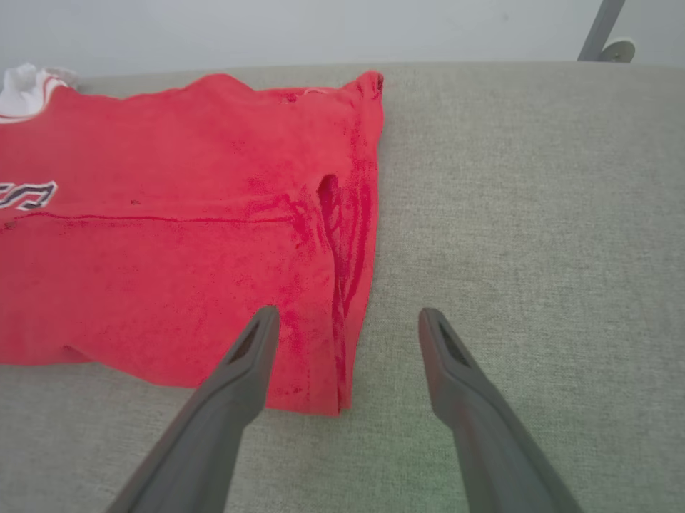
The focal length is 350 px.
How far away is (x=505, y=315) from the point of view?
0.17 meters

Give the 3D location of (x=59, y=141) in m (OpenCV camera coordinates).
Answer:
(-0.211, -0.086, 0.259)

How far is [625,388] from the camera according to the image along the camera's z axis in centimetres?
14.7

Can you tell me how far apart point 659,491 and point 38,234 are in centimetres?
32.6

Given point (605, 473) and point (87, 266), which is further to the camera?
point (87, 266)

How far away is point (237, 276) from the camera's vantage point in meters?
0.18

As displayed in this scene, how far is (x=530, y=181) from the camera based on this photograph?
0.20 meters

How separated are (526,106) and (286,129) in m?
0.17

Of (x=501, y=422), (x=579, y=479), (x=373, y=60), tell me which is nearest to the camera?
(x=501, y=422)

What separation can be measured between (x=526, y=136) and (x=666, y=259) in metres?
0.10

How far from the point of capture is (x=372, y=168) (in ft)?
0.65

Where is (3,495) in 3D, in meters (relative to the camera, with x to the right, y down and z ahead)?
(-0.153, 0.108, 0.151)

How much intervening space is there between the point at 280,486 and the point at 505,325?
11.9 centimetres

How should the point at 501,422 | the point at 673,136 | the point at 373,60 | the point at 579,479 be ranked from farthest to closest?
the point at 373,60, the point at 673,136, the point at 579,479, the point at 501,422

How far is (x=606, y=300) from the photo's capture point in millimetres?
165

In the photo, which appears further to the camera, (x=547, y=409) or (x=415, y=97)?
(x=415, y=97)

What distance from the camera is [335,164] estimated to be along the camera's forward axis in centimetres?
20.4

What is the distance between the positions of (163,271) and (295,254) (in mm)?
71

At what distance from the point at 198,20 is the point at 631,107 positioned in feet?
1.51

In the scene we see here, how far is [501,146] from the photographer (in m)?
0.22

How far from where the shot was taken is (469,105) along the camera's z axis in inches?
9.82

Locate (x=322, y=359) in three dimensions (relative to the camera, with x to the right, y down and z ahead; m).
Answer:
(-0.009, 0.045, 0.153)
